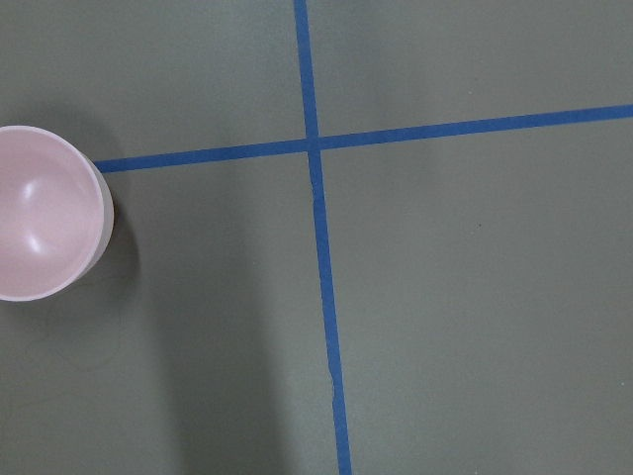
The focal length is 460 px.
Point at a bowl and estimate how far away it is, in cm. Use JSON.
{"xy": [40, 226], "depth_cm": 36.5}
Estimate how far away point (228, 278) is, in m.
0.37
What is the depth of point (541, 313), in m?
0.37
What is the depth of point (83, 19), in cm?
36.8
